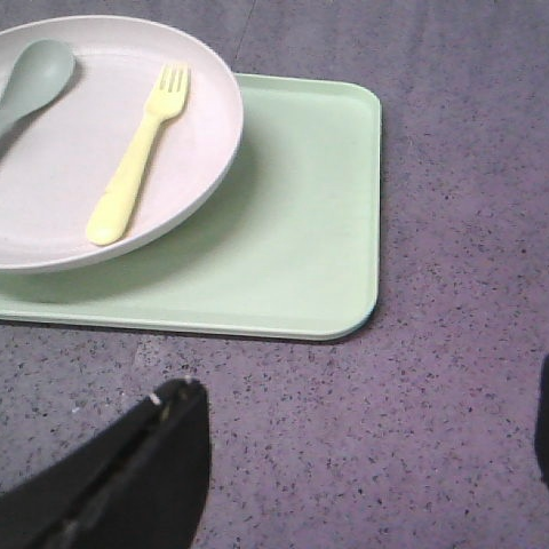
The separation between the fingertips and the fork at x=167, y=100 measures 15 inches.
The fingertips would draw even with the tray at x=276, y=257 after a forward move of 9 inches.
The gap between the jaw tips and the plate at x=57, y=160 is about 15 inches.
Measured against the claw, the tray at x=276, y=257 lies left.
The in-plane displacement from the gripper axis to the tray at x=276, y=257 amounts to 2 inches to the left and 2 inches down.
